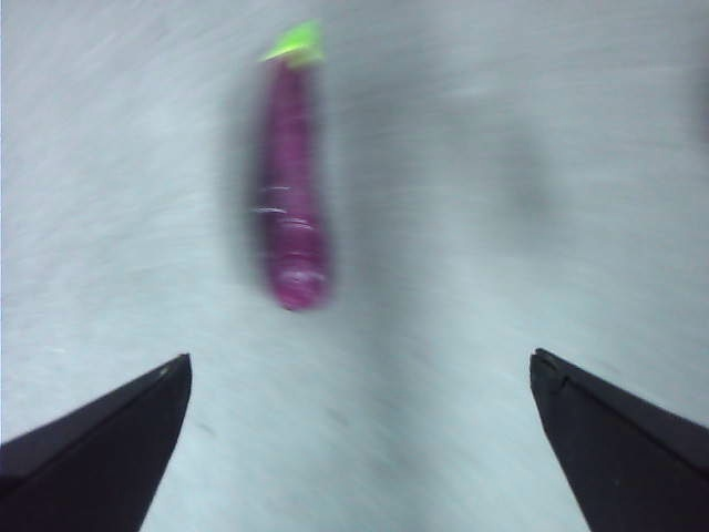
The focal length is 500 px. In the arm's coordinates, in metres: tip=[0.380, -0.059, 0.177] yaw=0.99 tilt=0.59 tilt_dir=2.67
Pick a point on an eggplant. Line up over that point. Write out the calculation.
Eggplant: at (294, 241)
Where the gripper would land: (385, 376)
Error right in the picture ≈ -0.047 m
Error up in the picture ≈ 0.071 m
Picture right, in the arm's axes = (cos(yaw), sin(yaw)) = (cos(0.99), sin(0.99)) = (0.549, 0.836)
Picture up, in the arm's axes = (-sin(yaw), cos(yaw)) = (-0.836, 0.549)
Move = error right × picture right + error up × picture up = -0.047 × (0.549, 0.836) + 0.071 × (-0.836, 0.549) = (-0.085, 0.000) m
New position = tip + move = (0.380, -0.059) + (-0.085, 0.000) = (0.295, -0.059) m
Distance to move = √((-0.085)² + 0.000²) = 0.085 m
Lined up before the move (within 0.02 m)? 0.085 ≥ 0.02, so no
